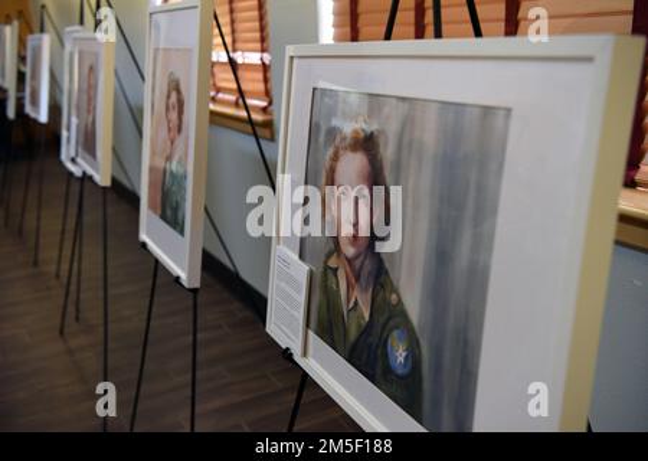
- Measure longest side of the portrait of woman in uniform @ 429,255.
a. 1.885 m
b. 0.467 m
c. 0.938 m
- b
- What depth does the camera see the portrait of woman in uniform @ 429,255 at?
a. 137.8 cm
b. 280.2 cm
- a
